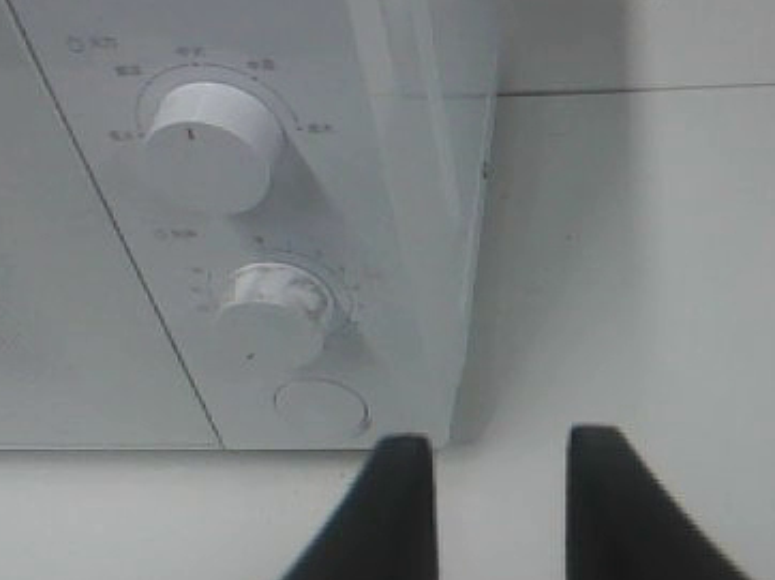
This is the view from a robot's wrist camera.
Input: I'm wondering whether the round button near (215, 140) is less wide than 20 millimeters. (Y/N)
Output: N
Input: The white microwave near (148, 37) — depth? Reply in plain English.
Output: Around 281 millimeters.
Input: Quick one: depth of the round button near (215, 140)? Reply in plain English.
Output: Its depth is about 285 millimeters.
